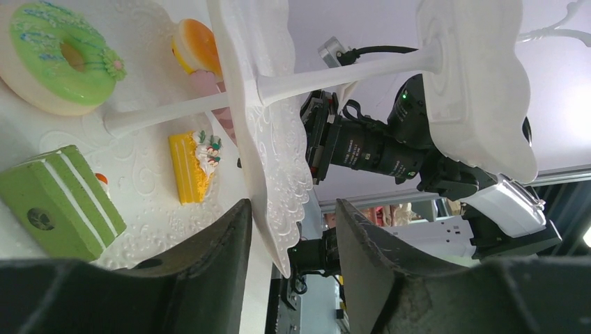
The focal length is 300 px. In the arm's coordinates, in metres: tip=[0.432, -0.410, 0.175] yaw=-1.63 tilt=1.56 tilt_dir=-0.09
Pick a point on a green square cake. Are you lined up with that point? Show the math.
Green square cake: at (58, 202)
Where the gripper would land, going straight down: (104, 237)
Error right in the picture: about -0.031 m
Error up in the picture: about 0.006 m
Picture right, in the arm's axes = (cos(yaw), sin(yaw)) = (cos(-1.63), sin(-1.63)) = (-0.059, -0.998)
Picture up, in the arm's axes = (-sin(yaw), cos(yaw)) = (0.998, -0.059)
Move = error right * picture right + error up * picture up = -0.031 * (-0.059, -0.998) + 0.006 * (0.998, -0.059) = (0.008, 0.031) m
Goal = tip + move = (0.432, -0.410) + (0.008, 0.031) = (0.440, -0.379) m
Distance to move = sqrt(0.008^2 + 0.031^2) = 0.032 m
Lined up (within 0.02 m)? 0.032 >= 0.02, so no
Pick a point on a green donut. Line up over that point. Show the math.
Green donut: at (68, 58)
Where the gripper would land, going straight down: (104, 237)
Error right in the picture: about -0.068 m
Error up in the picture: about 0.090 m
Picture right, in the arm's axes = (cos(yaw), sin(yaw)) = (cos(-1.63), sin(-1.63)) = (-0.059, -0.998)
Picture up, in the arm's axes = (-sin(yaw), cos(yaw)) = (0.998, -0.059)
Move = error right * picture right + error up * picture up = -0.068 * (-0.059, -0.998) + 0.090 * (0.998, -0.059) = (0.094, 0.063) m
Goal = tip + move = (0.432, -0.410) + (0.094, 0.063) = (0.526, -0.347) m
Distance to move = sqrt(0.094^2 + 0.063^2) = 0.113 m
Lined up before moving (within 0.02 m)? 0.113 >= 0.02, so no
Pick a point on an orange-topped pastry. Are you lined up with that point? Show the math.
Orange-topped pastry: at (194, 41)
Where the gripper would land, going straight down: (104, 237)
Error right in the picture: about -0.003 m
Error up in the picture: about 0.212 m
Picture right, in the arm's axes = (cos(yaw), sin(yaw)) = (cos(-1.63), sin(-1.63)) = (-0.059, -0.998)
Picture up, in the arm's axes = (-sin(yaw), cos(yaw)) = (0.998, -0.059)
Move = error right * picture right + error up * picture up = -0.003 * (-0.059, -0.998) + 0.212 * (0.998, -0.059) = (0.212, -0.010) m
Goal = tip + move = (0.432, -0.410) + (0.212, -0.010) = (0.644, -0.420) m
Distance to move = sqrt(0.212^2 + (-0.010)^2) = 0.212 m
Lined up (within 0.02 m)? 0.212 >= 0.02, so no
